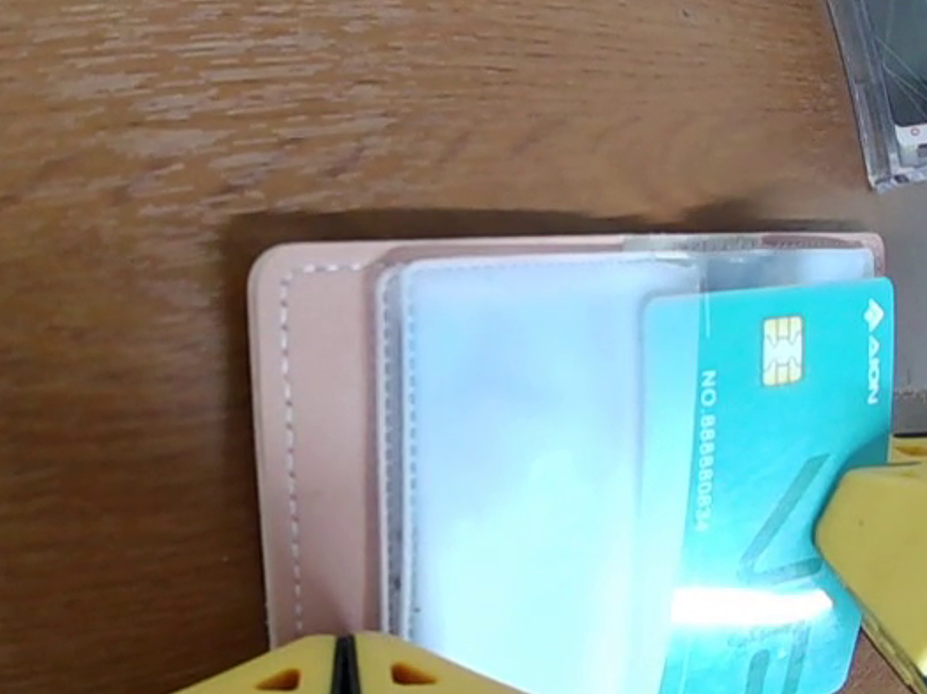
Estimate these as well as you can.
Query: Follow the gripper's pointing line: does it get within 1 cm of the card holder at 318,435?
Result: no
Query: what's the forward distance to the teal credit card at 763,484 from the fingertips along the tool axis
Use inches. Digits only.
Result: 0.6
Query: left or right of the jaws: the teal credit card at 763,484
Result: right
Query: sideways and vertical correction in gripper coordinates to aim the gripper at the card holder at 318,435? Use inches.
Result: left by 0.3; up by 1.1
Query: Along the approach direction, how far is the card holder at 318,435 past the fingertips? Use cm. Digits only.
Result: 1.1
